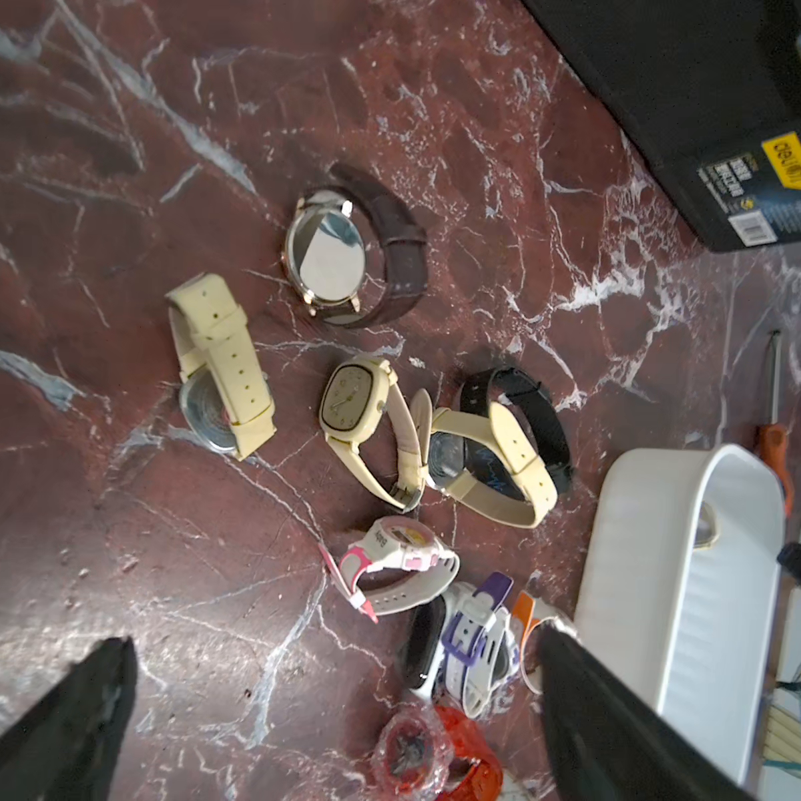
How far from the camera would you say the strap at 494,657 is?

Approximately 242 millimetres.

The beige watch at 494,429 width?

Approximately 66 millimetres.

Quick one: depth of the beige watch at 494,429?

Approximately 193 millimetres.

